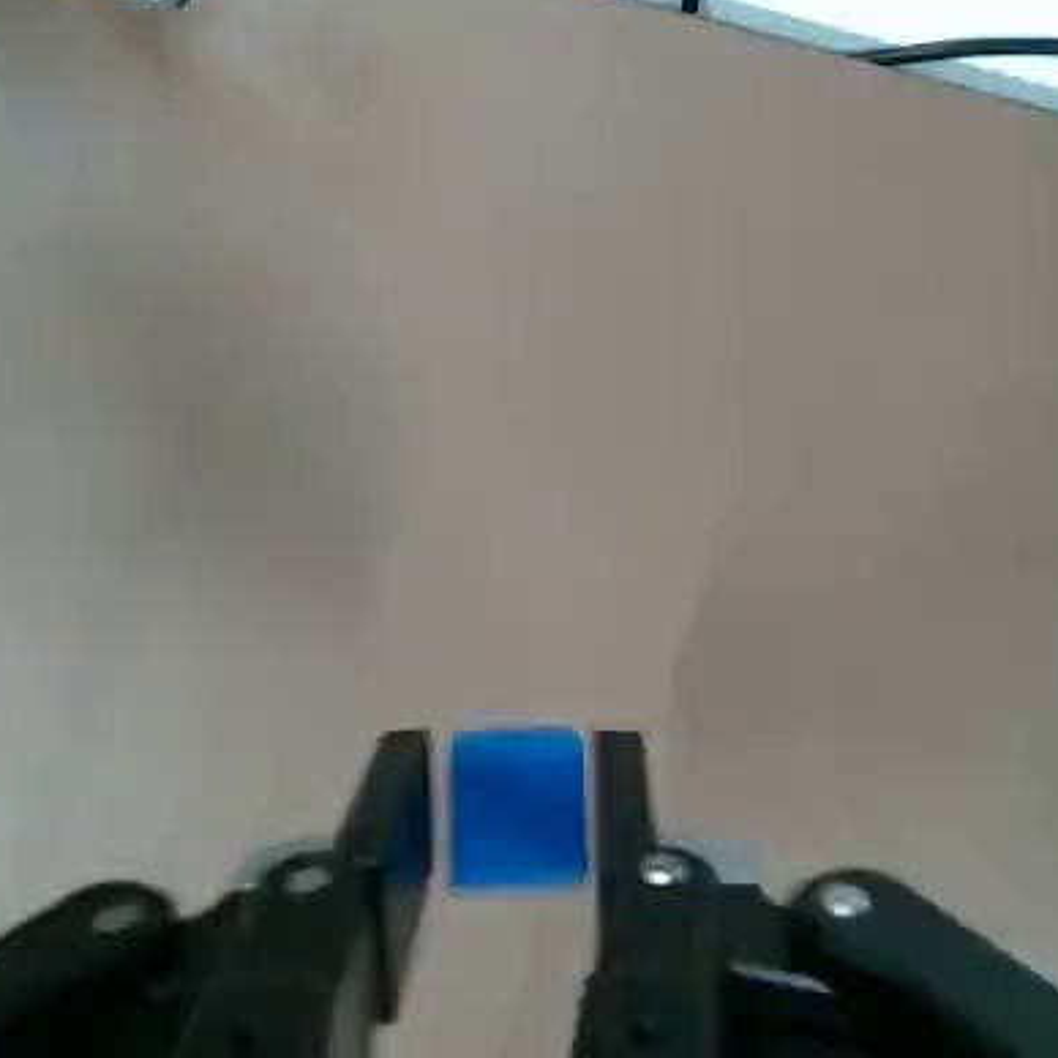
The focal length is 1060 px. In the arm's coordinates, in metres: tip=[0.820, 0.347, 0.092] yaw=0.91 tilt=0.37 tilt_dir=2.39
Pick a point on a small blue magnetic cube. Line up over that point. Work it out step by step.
Small blue magnetic cube: pixel (514, 803)
Where the gripper would land: (518, 777)
Error right in the image: about 0.000 m
Error up in the image: about -0.003 m
Image right, in the arm's axes = (cos(yaw), sin(yaw)) = (cos(0.91), sin(0.91)) = (0.614, 0.790)
Image up, in the arm's axes = (-sin(yaw), cos(yaw)) = (-0.790, 0.614)
Move = error right * image right + error up * image up = 0.000 * (0.614, 0.790) + (-0.003) * (-0.790, 0.614) = (0.002, -0.002) m
New position = tip + move = (0.820, 0.347) + (0.002, -0.002) = (0.822, 0.345) m
Length of the move = sqrt(0.002^2 + (-0.002)^2) = 0.003 m
Already lined up (within 0.02 m)? 0.003 < 0.02, so yes
